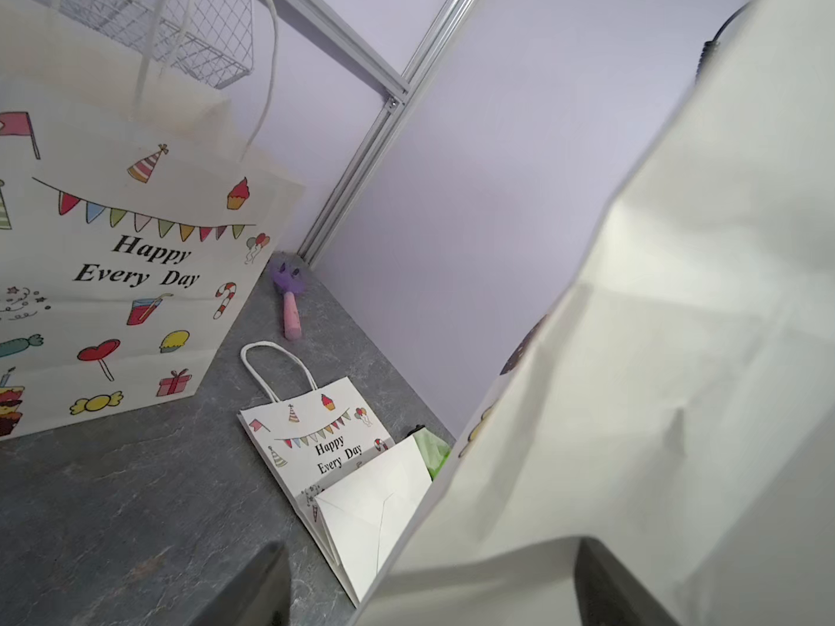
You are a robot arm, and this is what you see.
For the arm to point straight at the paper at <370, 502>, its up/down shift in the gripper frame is 29.9 centimeters down.
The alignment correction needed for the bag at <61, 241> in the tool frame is 22.8 centimeters left and 2.7 centimeters up.
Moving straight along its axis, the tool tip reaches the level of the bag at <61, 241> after 18.4 centimeters.
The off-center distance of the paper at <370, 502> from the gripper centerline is 6.6 centimeters left.
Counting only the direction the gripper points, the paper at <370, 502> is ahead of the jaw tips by 28.5 centimeters.
